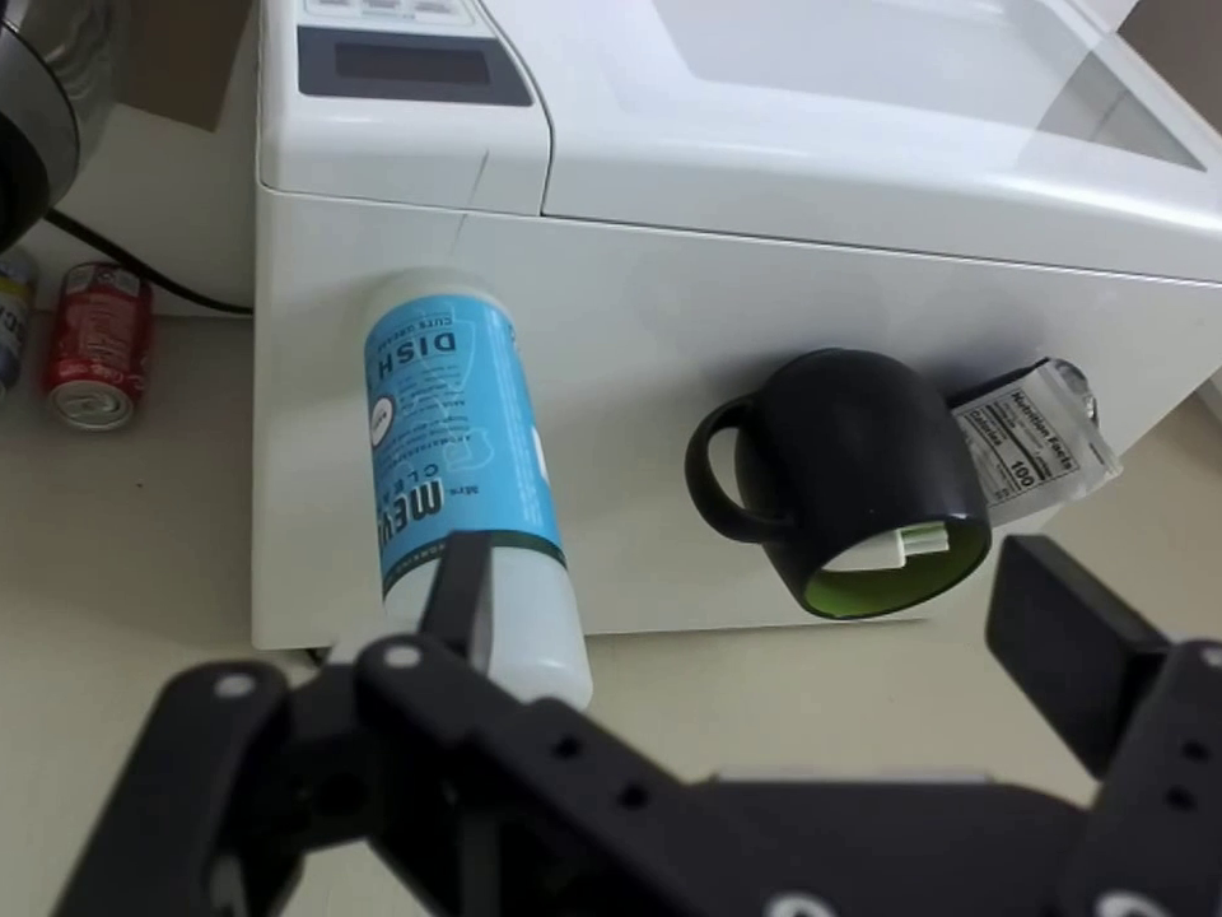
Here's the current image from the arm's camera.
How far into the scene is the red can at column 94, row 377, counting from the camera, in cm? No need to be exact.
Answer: about 64 cm
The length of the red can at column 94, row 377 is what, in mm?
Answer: about 126 mm
